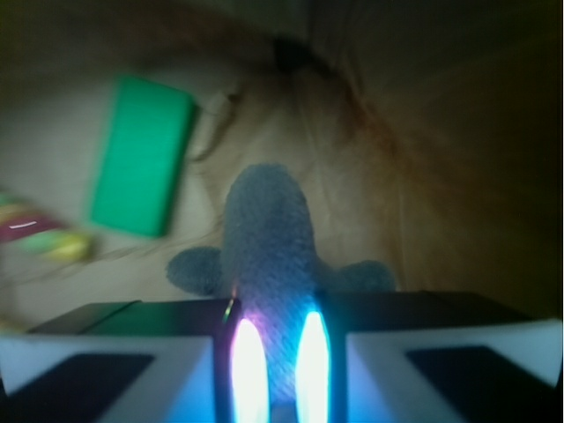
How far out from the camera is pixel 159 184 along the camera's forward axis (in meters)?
0.114

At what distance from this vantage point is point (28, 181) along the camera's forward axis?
119 mm

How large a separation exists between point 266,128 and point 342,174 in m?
0.040

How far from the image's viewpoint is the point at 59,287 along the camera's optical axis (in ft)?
0.404

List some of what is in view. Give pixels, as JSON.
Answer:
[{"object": "paper bag", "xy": [440, 132]}, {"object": "gray animal", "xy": [269, 256]}]

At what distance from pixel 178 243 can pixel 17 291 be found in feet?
0.247

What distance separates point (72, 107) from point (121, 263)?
0.233ft

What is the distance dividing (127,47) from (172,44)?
0.019 m

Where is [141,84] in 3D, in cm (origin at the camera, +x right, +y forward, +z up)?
(-5.0, 11.1, 5.2)

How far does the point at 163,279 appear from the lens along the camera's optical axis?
0.130 m

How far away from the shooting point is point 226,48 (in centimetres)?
12.3

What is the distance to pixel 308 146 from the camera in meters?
0.131

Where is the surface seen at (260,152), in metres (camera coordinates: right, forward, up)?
(-0.003, 0.127, 0.028)

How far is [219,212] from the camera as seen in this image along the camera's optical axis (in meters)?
0.130

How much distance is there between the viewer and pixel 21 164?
0.118 meters
